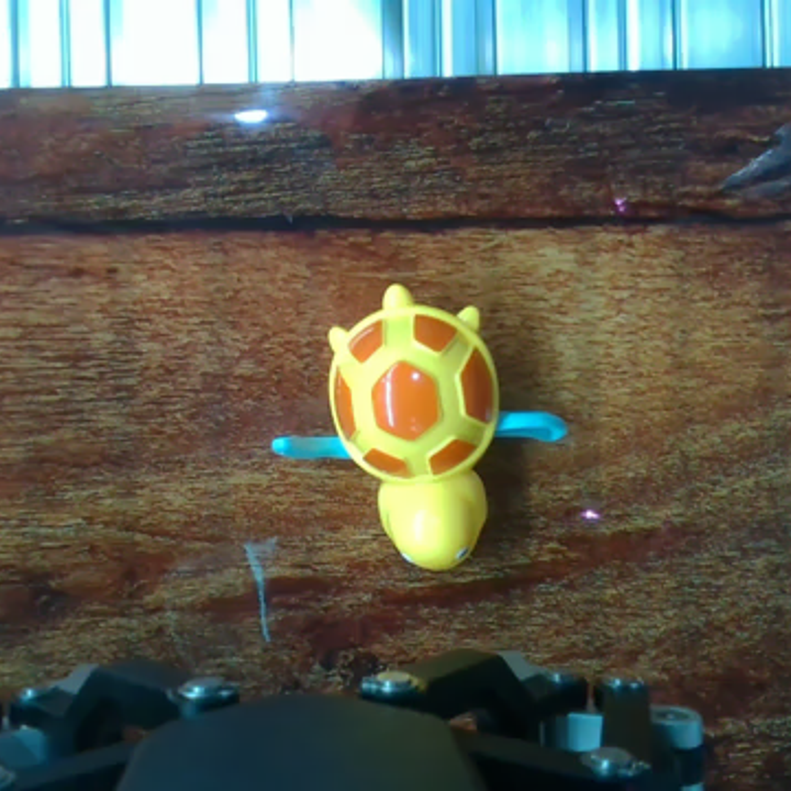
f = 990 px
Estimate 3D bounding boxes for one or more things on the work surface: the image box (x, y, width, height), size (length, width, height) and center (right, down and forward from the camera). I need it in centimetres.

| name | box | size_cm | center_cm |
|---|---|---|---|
| yellow turtle toy | [272, 286, 295, 285] | [9.3, 8.8, 5.4] | [0.9, 1.1, 39.9] |

